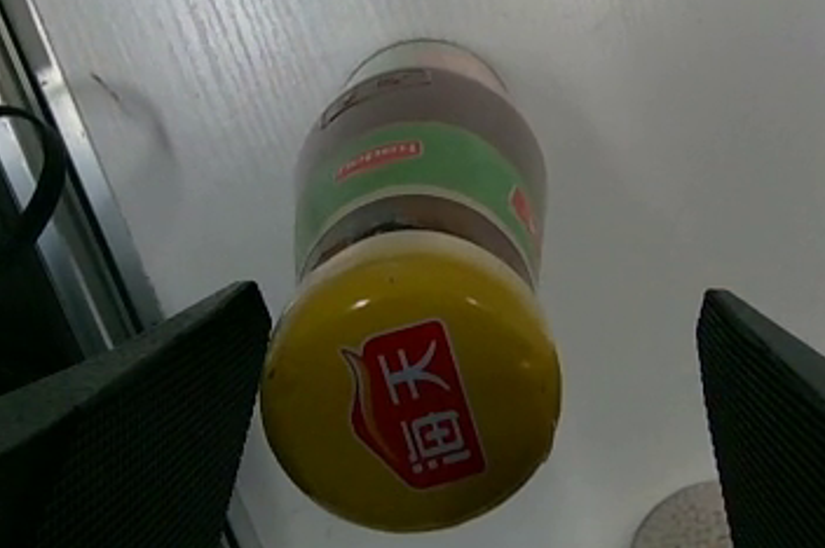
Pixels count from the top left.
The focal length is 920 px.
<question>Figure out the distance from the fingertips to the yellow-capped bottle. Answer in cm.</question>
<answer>5.2 centimeters</answer>
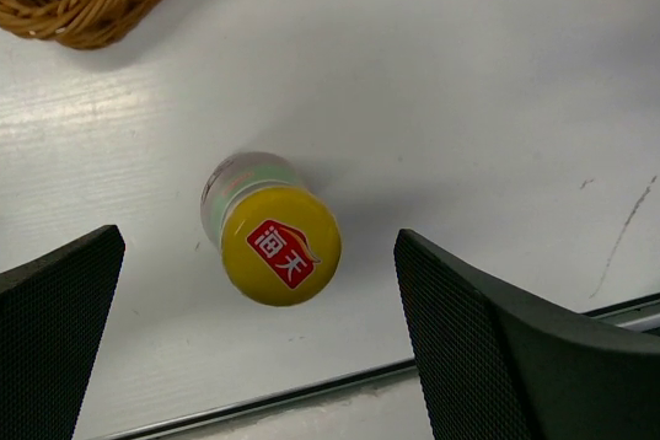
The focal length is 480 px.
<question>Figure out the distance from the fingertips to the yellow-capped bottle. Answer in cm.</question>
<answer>2.1 centimeters</answer>
